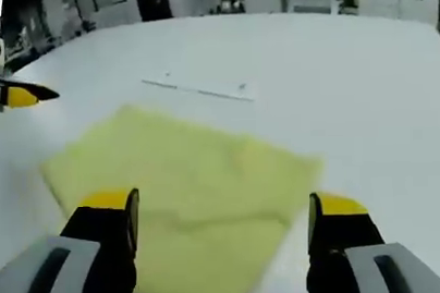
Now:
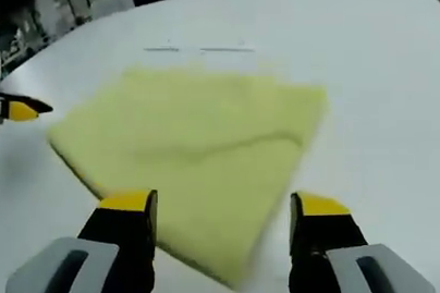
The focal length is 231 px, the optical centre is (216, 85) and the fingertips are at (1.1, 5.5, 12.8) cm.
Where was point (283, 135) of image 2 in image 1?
[270, 214]
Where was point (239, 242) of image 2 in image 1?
out of view
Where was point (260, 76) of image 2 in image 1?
[255, 137]
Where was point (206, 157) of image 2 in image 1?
[193, 230]
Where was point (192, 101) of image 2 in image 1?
[184, 159]
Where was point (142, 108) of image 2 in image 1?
[134, 157]
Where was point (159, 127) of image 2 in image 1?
[150, 185]
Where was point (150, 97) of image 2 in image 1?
[143, 145]
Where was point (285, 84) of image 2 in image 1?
[280, 148]
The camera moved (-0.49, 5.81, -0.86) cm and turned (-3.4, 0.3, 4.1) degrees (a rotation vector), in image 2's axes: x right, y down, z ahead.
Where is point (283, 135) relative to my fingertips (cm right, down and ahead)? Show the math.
Same point in image 1: (270, 214)
Lens distortion: too large to triangulate
Depth: about 20.0 cm
Right of the camera: about 6.1 cm
Down from the camera: about 4.5 cm
From the fingertips = (right, down, depth) - fingertips = (6.1, 4.5, 20.0) - (1.1, 5.5, 12.8) = (5.0, -1.0, 7.2) cm
Between the fingers? no
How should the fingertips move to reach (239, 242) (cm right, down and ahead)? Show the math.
Same point in image 1: out of view, so can't triangulate
Depth: about 12.7 cm
Right of the camera: about 1.5 cm
Down from the camera: about 10.3 cm
From the fingertips = (right, down, depth) - fingertips = (1.5, 10.3, 12.7) - (1.1, 5.5, 12.8) = (0.4, 4.8, -0.1) cm
Between the fingers? no
